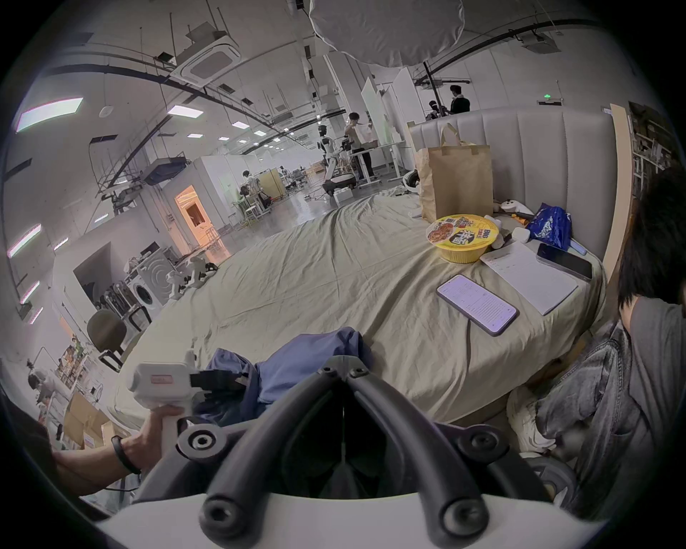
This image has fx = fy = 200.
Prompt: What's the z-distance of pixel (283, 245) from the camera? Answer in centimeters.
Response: 98.6 centimeters.

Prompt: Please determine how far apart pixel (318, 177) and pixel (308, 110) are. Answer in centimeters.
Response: I'd say 285.4 centimeters.

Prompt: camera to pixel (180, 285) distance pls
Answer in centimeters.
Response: 109.8 centimeters or so.

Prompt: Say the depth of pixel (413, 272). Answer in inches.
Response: It's 18.7 inches away.

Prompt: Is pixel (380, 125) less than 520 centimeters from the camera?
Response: Yes.

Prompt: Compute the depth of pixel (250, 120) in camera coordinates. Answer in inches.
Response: 220.2 inches.

